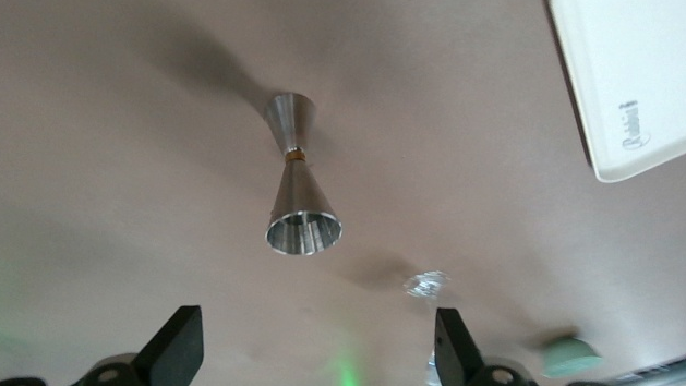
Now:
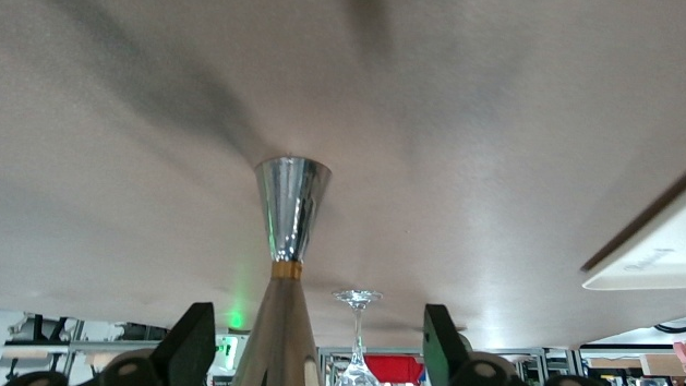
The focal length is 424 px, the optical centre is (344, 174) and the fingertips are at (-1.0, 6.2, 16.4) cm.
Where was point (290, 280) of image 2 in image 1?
[295, 160]
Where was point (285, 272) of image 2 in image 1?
[290, 156]
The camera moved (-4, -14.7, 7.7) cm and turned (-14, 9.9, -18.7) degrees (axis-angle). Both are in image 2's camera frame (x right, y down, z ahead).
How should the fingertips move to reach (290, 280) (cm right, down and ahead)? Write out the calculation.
Match in image 1: (295, 160)
Lens distortion: small
With the camera's turn undone = (295, 160) rotated by (14, -9.9, 18.7) degrees = (241, 23)
Disparity in y = 23 - 280 = -257 px
Pixels from centre = 23 - 174 = -151 px
Depth = (focal length · move down - pixels from centre · move ahead) / disparity = (424 · (-14.7) - (-151) · 7.7) / (-257) = (-6232.8 - (-1162.7)) / (-257) = -5070.1 / (-257) = 19.7 cm
Right of the camera = (x - centre x) · depth / focal length = (290 - 344) · 19.7 / 424 = -2.5 cm
Down from the camera = (y - centre y) · depth / focal length = (280 - 174) · 19.7 / 424 = 4.9 cm
From the fingertips = (right, down, depth) - fingertips = (-2.5, 4.9, 19.7) - (-1.0, 6.2, 16.4) = (-1.5, -1.3, 3.3) cm
Between the fingers? no
